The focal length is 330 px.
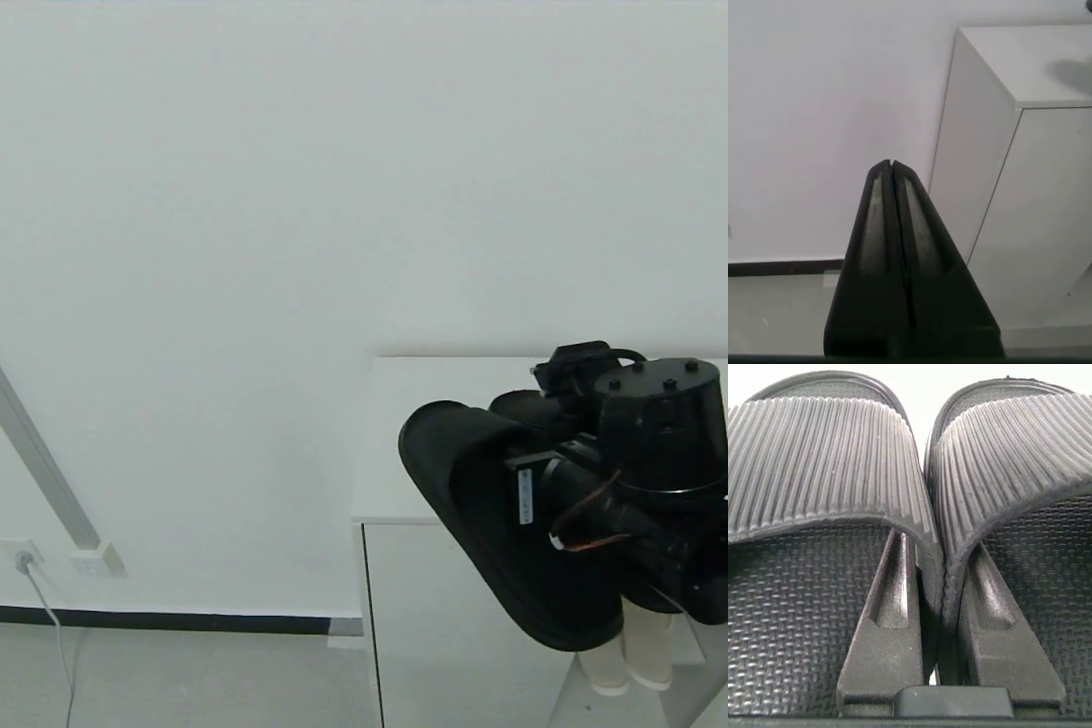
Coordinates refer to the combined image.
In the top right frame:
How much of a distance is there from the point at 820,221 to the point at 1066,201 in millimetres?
598

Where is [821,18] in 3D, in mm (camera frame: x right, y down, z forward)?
(-150, -276, 550)

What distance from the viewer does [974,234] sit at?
555 millimetres

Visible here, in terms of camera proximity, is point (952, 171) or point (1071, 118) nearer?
point (1071, 118)

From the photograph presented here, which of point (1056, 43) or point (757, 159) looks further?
point (757, 159)

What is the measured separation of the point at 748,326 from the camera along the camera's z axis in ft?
2.95

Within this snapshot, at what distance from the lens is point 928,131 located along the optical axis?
739 mm

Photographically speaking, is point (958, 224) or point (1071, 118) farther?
point (958, 224)

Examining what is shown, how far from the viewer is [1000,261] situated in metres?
0.61

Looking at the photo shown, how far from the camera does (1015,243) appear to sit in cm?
57.7

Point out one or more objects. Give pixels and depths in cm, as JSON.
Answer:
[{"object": "cabinet", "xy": [1048, 202], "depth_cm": 51.4}]

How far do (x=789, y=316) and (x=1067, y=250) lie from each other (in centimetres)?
74.6

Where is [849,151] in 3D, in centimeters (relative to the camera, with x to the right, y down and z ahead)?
(-13.7, -6.7, 74.4)

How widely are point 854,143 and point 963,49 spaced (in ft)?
0.97

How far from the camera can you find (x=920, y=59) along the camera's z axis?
628 millimetres

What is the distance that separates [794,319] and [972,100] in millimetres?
785

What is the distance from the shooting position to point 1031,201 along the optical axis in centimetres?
50.6

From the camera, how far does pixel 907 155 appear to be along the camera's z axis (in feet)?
2.53
